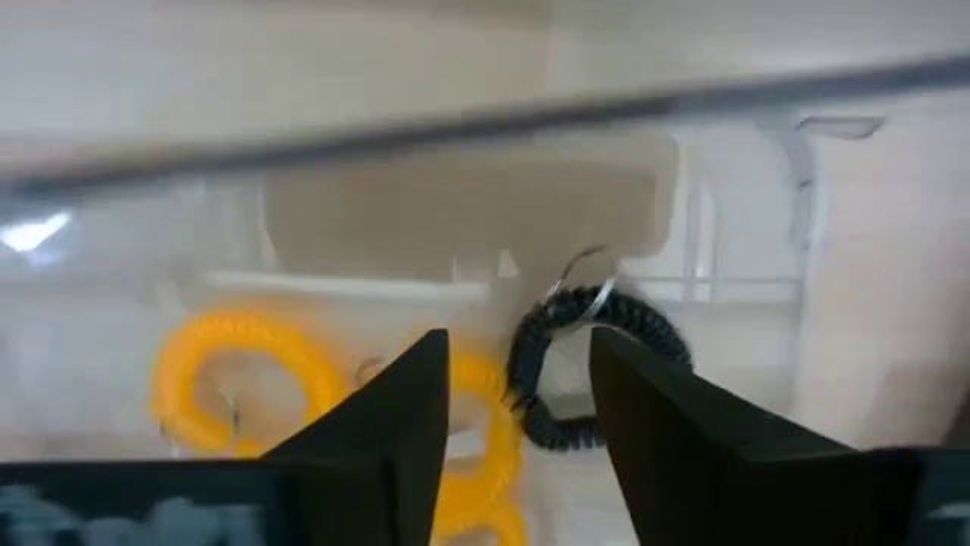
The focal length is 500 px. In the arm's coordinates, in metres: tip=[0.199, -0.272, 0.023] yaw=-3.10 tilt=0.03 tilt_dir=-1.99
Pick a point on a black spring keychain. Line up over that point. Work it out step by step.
Black spring keychain: at (584, 304)
Going straight down, the gripper lands at: (517, 295)
Offset right in the picture ≈ 0.019 m
Offset up in the picture ≈ -0.003 m
Picture right, in the arm's axes = (cos(yaw), sin(yaw)) = (cos(-3.10), sin(-3.10)) = (-0.999, -0.042)
Picture up, in the arm's axes = (-sin(yaw), cos(yaw)) = (0.042, -0.999)
Move = offset right × picture right + offset up × picture up = 0.019 × (-0.999, -0.042) + (-0.003) × (0.042, -0.999) = (-0.019, 0.002) m
New position = tip + move = (0.199, -0.272) + (-0.019, 0.002) = (0.180, -0.270) m
Length of the move = √((-0.019)² + 0.002²) = 0.019 m
Lined up before the move (within 0.02 m)? 0.019 < 0.02, so yes
